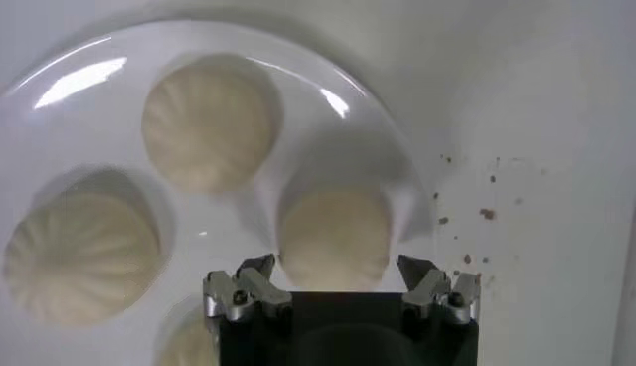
**Question:** Is point 331,17 out past 30 centimeters from the camera? Answer yes or no.
**Answer:** No

**Question:** Which object has the greater depth, point 349,24 or point 227,174?
**Answer:** Point 349,24

**Question:** I'd like the distance from the camera to point 359,89.
**Answer:** Around 22.5 centimeters

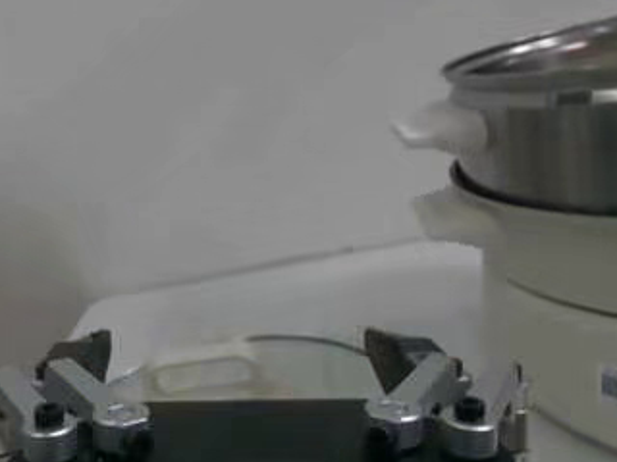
**Question:** Is point 531,122 out past 60 centimeters from the camera? Answer yes or no.
**Answer:** No

**Question:** Which object has the greater depth, point 567,230 or point 533,389?
**Answer:** Point 533,389

**Question:** I'd like the distance from the camera to point 538,37.
**Answer:** Around 52.0 centimeters

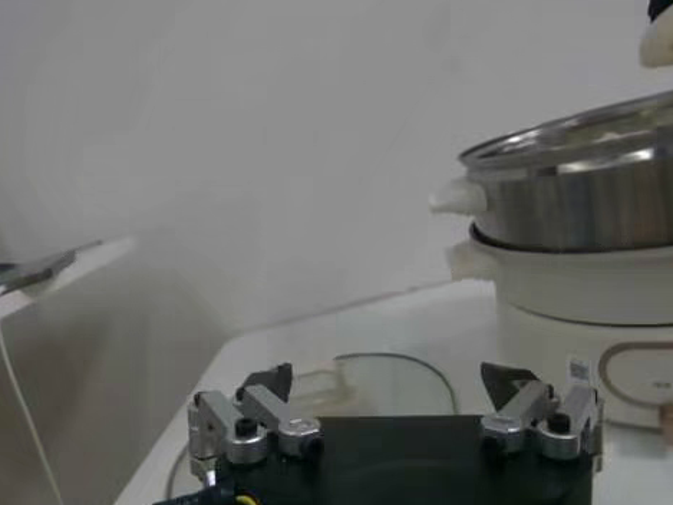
**Question:** Is point 551,20 out past 100 centimeters from the camera? Answer yes or no.
**Answer:** No

**Question:** Which object has the greater depth, point 590,83 or point 584,220?
**Answer:** Point 590,83

**Question:** I'd like the distance from the camera to point 534,40.
**Answer:** Around 66.9 centimeters

